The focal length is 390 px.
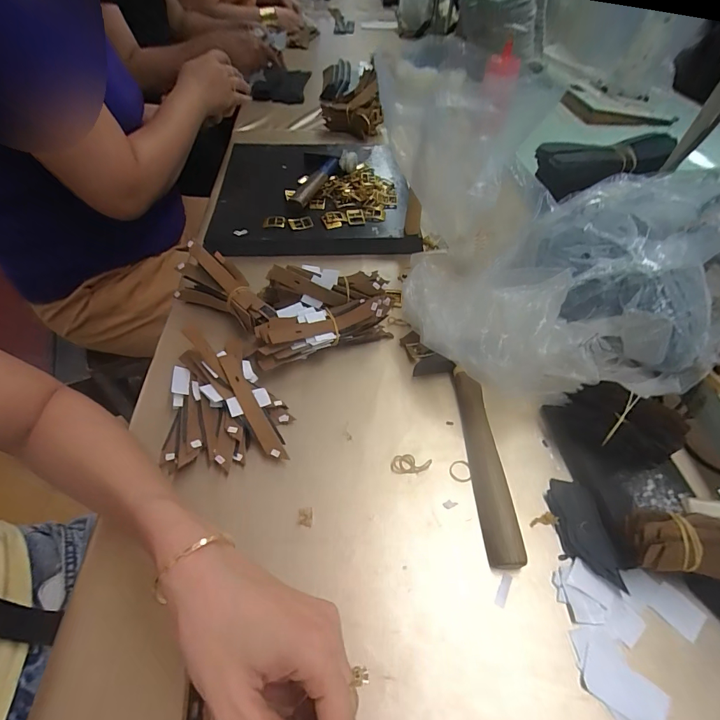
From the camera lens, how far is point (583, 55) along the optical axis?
2.659ft

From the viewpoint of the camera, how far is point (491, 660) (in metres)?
0.27

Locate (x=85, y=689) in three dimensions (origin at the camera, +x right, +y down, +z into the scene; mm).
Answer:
(-186, 223, 266)

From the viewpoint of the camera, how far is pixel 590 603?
0.946 feet

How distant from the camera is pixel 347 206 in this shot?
1.872 ft

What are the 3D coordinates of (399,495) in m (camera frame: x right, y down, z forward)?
(0.034, 0.116, 0.338)

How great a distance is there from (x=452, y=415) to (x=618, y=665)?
0.21 metres

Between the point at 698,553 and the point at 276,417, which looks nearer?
the point at 698,553

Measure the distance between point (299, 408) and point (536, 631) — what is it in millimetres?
258

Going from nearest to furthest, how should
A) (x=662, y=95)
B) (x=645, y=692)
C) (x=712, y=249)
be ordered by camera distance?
(x=645, y=692) → (x=712, y=249) → (x=662, y=95)

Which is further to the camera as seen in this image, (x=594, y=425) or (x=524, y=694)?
(x=594, y=425)

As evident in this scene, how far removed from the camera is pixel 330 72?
95.6 centimetres

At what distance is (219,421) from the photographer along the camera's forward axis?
371 mm

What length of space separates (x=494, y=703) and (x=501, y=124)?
1.673 feet

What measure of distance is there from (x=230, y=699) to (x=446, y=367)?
31.6 centimetres

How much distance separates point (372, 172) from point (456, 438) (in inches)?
17.54

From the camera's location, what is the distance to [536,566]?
30.5 centimetres

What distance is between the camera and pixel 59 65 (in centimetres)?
44.9

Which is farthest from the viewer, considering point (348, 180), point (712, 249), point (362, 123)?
point (362, 123)

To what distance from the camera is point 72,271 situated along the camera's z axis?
0.61 meters

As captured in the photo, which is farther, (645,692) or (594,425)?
(594,425)

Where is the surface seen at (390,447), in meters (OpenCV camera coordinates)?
(0.029, 0.081, 0.365)

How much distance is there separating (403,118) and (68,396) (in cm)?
43.3
